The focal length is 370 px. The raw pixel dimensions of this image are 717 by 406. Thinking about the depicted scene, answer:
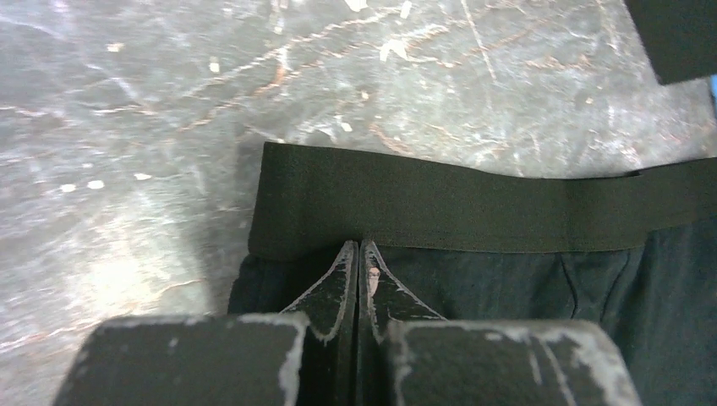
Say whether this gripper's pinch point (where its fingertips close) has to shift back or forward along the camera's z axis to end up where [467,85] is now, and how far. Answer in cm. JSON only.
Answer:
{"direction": "forward", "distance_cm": 2.2}

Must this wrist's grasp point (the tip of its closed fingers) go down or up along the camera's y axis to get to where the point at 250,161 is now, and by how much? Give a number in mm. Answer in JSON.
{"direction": "up", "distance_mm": 34}

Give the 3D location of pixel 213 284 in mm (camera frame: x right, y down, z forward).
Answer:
(-55, 29, 133)

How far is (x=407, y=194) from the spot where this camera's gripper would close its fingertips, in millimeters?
32

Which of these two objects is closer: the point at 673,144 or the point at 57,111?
the point at 57,111

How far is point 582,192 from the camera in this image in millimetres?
200

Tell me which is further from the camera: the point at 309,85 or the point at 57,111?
the point at 309,85

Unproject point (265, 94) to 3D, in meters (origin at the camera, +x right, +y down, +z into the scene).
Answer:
(-0.037, -0.041, 0.137)

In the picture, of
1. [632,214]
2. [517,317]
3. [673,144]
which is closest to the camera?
[517,317]

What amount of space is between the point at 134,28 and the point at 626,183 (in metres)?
0.251

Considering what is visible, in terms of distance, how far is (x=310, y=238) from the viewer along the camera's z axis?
14.3 centimetres

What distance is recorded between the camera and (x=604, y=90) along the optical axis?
0.685 feet

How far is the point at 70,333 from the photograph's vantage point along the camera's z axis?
117 millimetres

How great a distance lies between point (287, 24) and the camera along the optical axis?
0.138m

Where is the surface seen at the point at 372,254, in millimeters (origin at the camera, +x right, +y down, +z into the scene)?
(3, 17, 124)

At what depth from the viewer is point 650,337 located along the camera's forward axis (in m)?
0.224

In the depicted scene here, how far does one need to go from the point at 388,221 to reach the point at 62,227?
113 mm

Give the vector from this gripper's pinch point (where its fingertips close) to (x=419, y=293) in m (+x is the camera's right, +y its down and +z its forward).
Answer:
(0.027, 0.022, 0.017)

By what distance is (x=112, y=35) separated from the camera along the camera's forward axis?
0.117 m

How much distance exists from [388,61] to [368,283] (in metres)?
0.101

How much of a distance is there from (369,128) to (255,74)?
4.9 centimetres

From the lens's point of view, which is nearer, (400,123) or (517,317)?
(400,123)

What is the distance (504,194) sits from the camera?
0.180 m

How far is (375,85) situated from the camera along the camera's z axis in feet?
0.504

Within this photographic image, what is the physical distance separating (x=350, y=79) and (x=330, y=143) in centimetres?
2.8

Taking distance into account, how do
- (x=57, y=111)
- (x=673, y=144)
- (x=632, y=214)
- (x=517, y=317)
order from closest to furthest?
(x=57, y=111), (x=517, y=317), (x=632, y=214), (x=673, y=144)
